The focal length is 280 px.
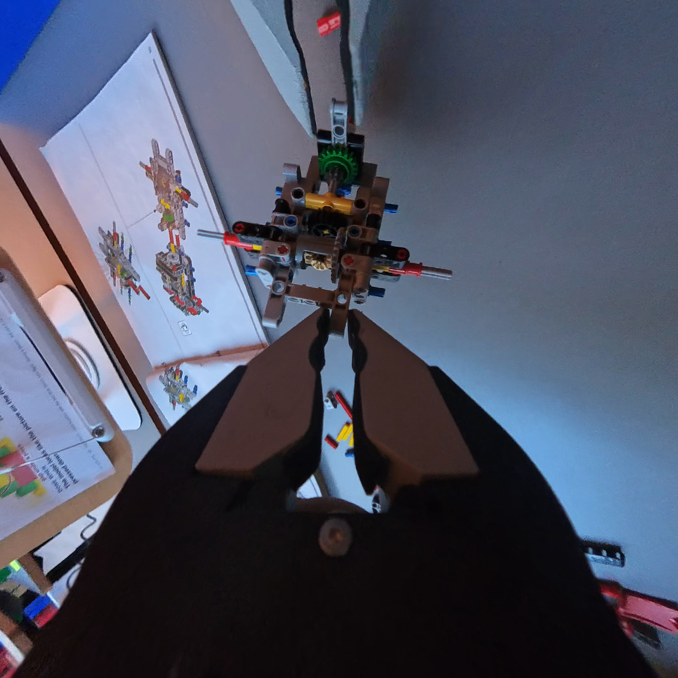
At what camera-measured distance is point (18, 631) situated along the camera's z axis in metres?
1.075

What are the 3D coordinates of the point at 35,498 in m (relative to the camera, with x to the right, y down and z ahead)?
(-0.318, 0.167, 0.298)

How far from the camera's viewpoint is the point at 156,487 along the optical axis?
0.200 ft

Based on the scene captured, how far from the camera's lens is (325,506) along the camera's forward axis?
0.889 feet

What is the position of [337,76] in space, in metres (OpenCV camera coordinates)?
(-0.001, -0.167, 0.181)

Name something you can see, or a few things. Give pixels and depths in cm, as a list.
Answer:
- green gear [333, 163]: 14.6 cm
- grey table [532, 256]: 17.4 cm
- open instruction booklet [147, 183]: 26.5 cm

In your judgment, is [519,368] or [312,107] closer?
[312,107]

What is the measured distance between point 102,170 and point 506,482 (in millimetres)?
400

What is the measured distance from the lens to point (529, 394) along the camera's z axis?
20.1 centimetres

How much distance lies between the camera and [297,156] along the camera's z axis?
8.18 inches

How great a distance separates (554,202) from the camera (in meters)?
0.161

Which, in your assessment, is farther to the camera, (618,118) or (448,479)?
(618,118)

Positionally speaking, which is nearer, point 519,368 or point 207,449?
point 207,449

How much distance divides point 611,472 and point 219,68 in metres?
0.400

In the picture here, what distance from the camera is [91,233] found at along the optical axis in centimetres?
31.7

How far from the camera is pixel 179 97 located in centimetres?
22.7

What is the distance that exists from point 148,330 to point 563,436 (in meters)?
0.415

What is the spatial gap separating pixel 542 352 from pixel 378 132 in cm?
18.0
